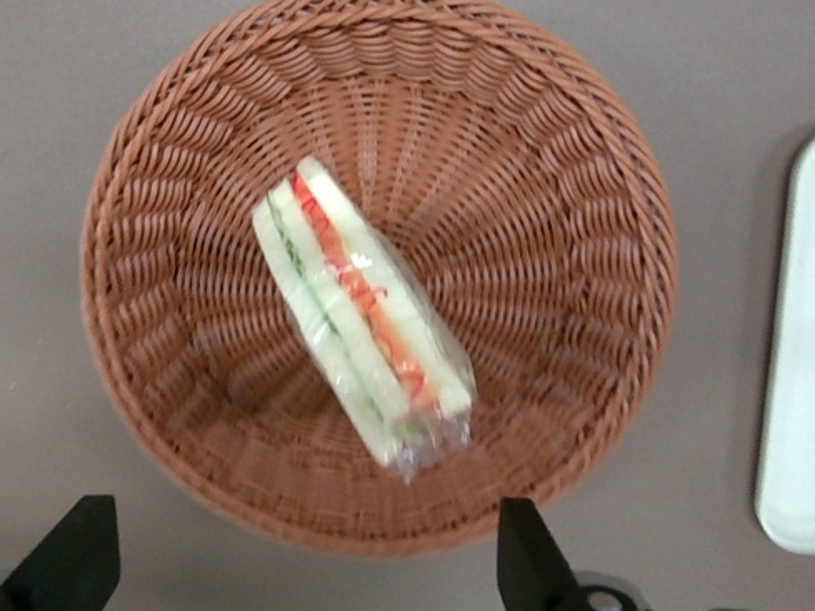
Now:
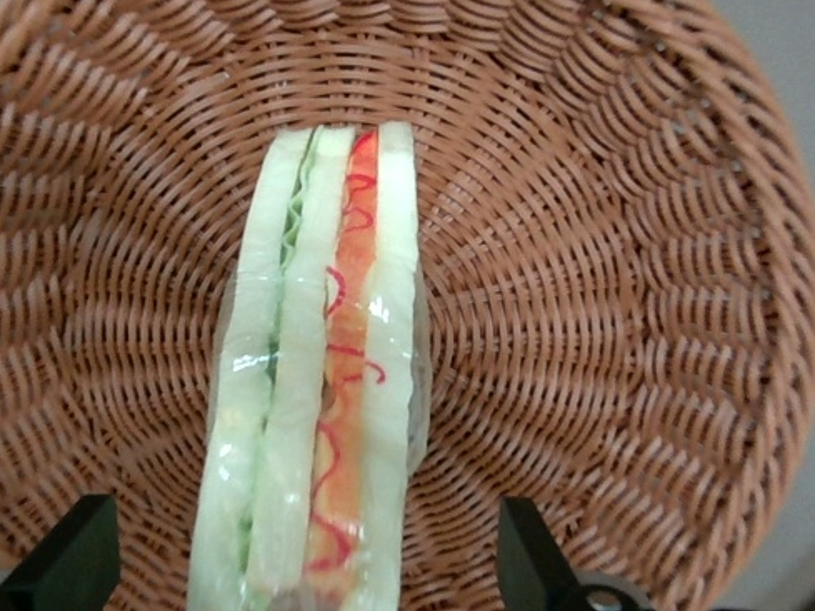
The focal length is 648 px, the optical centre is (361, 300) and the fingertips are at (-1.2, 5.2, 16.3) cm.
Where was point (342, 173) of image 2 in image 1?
[297, 207]
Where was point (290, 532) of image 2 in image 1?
[388, 389]
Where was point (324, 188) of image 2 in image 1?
[294, 222]
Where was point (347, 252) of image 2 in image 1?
[327, 245]
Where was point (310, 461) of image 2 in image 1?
[379, 354]
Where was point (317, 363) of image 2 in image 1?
[352, 310]
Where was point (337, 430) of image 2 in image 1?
[381, 331]
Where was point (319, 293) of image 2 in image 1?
[329, 277]
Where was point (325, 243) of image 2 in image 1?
[314, 249]
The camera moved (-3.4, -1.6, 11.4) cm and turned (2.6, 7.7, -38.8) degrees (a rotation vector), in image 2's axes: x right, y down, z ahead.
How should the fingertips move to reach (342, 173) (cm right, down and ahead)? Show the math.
Same point in image 1: (297, 207)
Lens distortion: small
Corrected for the turn = (297, 207) rotated by (-2.6, -7.7, 38.8) degrees = (279, 185)
Parallax in x = 279 - 342 = -63 px
Pixels from centre = 279 - 361 = -82 px
Depth = (focal length * move right - pixels from centre * move ahead) / parallax = (648 * (-3.4) - (-82) * 11.4) / (-63) = (-2203.2 - (-934.8)) / (-63) = -1268.4 / (-63) = 20.1 cm
Right of the camera = (x - centre x) * depth / focal length = (342 - 361) * 20.1 / 648 = -0.6 cm
Down from the camera = (y - centre y) * depth / focal length = (173 - 300) * 20.1 / 648 = -3.9 cm
From the fingertips = (right, down, depth) - fingertips = (-0.6, -3.9, 20.1) - (-1.2, 5.2, 16.3) = (0.6, -9.1, 3.8) cm
Between the fingers? no
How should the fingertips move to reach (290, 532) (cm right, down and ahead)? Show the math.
Same point in image 1: (388, 389)
Lens distortion: small
Corrected for the turn = (388, 389) rotated by (-2.6, -7.7, 38.8) degrees = (235, 386)
Parallax in y = 386 - 532 = -146 px
Pixels from centre = 386 - 300 = 86 px
Depth = (focal length * move down - pixels from centre * move ahead) / parallax = (648 * (-1.6) - 86 * 11.4) / (-146) = (-1036.8 - 980.4) / (-146) = -2017.2 / (-146) = 13.8 cm
Right of the camera = (x - centre x) * depth / focal length = (290 - 361) * 13.8 / 648 = -1.5 cm
Down from the camera = (y - centre y) * depth / focal length = (532 - 300) * 13.8 / 648 = 4.9 cm
From the fingertips = (right, down, depth) - fingertips = (-1.5, 4.9, 13.8) - (-1.2, 5.2, 16.3) = (-0.3, -0.3, -2.5) cm
Between the fingers? yes
